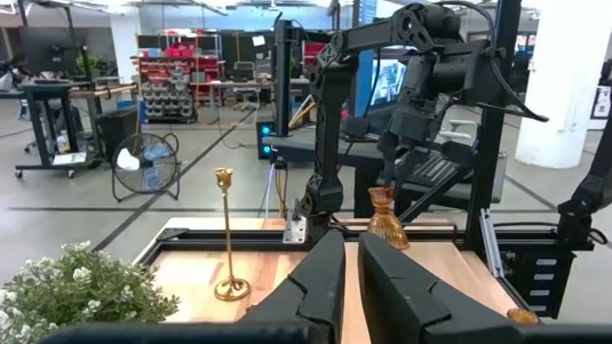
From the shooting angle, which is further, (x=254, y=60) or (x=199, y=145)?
(x=254, y=60)

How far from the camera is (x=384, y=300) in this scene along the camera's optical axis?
0.255ft

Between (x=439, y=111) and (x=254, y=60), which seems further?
(x=254, y=60)

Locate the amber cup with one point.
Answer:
(383,216)

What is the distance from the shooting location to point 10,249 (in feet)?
7.09

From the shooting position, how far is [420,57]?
47.7 cm

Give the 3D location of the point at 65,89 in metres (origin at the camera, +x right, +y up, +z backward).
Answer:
(-1.919, 0.657, -3.019)

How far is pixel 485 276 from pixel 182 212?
2264 millimetres

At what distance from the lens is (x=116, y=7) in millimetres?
4163

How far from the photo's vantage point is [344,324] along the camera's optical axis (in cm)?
52.6

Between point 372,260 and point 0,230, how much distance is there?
297.8cm

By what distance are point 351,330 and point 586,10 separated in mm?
3540

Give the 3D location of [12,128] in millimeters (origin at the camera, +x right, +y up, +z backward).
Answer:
(-3247, 477, -4174)

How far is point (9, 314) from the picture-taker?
1.087 ft

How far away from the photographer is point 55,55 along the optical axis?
10.450 ft

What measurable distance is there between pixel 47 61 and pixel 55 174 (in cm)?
96.4

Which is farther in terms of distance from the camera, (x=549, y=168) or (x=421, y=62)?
(x=549, y=168)

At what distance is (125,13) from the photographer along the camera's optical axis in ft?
13.65
